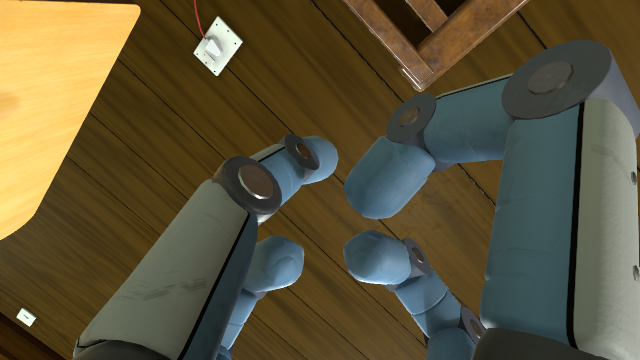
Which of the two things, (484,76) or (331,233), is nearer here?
(484,76)

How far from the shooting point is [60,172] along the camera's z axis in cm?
124.7

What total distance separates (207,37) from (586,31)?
0.884 meters

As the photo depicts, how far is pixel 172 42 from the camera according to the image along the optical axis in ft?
3.000

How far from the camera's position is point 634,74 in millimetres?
708

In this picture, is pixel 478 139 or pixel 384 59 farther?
pixel 384 59

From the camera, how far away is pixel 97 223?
1329 mm

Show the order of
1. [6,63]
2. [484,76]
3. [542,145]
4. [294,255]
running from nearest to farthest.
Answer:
1. [542,145]
2. [294,255]
3. [6,63]
4. [484,76]

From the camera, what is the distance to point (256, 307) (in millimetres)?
1336

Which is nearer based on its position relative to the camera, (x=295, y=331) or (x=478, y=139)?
(x=478, y=139)

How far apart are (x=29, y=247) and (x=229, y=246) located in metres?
1.984

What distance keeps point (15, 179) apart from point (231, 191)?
0.686 meters

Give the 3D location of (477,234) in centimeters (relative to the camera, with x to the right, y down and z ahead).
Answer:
(46.2, 16.0, 96.3)

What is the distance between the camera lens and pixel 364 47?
0.807 metres

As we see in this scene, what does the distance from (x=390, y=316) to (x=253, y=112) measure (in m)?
0.855

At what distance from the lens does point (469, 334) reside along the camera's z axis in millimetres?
117

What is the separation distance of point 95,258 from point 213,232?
1708 millimetres

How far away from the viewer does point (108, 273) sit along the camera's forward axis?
146.4cm

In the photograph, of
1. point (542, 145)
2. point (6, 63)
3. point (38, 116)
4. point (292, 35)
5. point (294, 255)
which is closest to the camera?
point (542, 145)

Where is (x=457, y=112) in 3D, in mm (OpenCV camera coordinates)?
(31, -15, 75)

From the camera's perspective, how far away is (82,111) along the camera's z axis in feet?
1.814

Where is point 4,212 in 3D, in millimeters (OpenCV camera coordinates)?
(-587, 60, 612)

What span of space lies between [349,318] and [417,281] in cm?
122.1
